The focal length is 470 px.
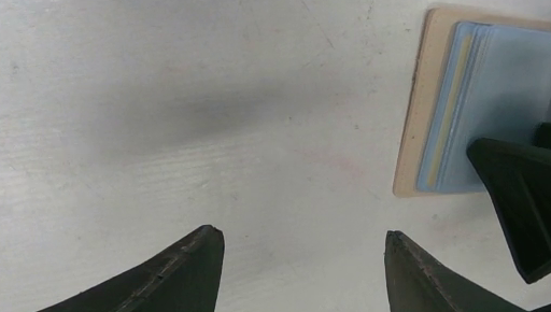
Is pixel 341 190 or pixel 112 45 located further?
pixel 341 190

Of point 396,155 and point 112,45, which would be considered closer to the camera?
point 112,45

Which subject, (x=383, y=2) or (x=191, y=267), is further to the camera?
(x=383, y=2)

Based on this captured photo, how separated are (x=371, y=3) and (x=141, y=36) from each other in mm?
106

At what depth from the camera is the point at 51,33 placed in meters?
0.192

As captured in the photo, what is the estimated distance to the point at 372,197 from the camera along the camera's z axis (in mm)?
261

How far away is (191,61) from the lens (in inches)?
8.28

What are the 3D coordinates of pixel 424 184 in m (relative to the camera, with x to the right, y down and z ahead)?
(0.087, 0.017, 0.263)

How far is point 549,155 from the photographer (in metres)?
0.209

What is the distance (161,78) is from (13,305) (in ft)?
0.419

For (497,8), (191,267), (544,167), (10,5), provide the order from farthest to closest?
(497,8)
(544,167)
(10,5)
(191,267)

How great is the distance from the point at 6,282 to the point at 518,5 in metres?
0.292

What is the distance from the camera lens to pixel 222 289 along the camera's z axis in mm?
253

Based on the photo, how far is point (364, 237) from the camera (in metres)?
0.269

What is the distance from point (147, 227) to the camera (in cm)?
23.0

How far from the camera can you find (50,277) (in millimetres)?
224

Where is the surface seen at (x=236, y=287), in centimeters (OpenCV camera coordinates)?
(-2.1, 7.3, 25.6)

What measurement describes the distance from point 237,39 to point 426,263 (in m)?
0.141

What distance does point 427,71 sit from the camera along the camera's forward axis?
0.243 meters

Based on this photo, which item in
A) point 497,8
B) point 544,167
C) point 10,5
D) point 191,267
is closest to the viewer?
point 191,267

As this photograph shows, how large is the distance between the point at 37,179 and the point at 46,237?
0.093ft

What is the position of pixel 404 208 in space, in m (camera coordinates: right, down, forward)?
(0.077, 0.031, 0.270)

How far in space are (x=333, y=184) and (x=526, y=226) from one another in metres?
0.101
